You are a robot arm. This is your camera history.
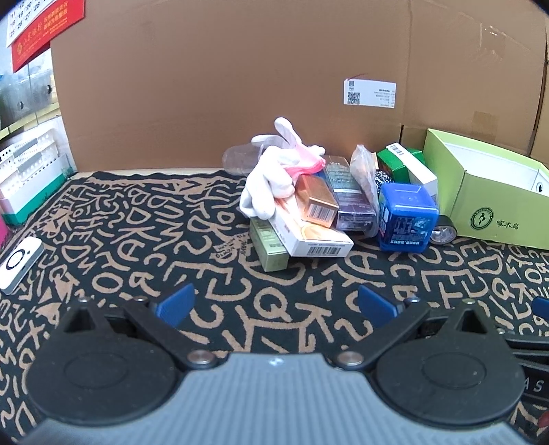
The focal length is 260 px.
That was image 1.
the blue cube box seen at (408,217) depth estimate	22.4 cm.
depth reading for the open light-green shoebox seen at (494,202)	22.7 cm.
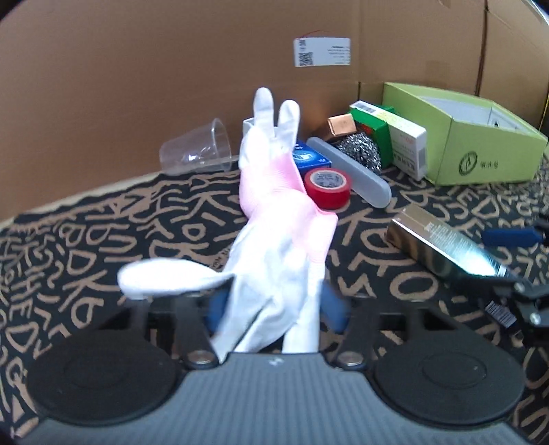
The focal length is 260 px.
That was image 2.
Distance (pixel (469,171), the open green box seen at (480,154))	2.9 cm.
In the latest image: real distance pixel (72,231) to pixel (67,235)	0.7 cm.
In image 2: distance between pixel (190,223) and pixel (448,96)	45.5 cm.
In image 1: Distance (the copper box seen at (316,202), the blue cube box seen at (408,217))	9.1 cm.
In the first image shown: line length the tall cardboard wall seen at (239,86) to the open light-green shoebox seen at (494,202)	38.5 cm.
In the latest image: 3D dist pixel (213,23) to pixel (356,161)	23.2 cm.
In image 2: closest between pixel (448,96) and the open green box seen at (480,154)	The open green box seen at (480,154).
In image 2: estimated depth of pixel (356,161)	25.9 cm.
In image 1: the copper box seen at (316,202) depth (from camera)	23.8 cm.
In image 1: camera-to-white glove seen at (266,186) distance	26.3 cm.
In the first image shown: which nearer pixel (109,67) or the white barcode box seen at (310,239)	The white barcode box seen at (310,239).
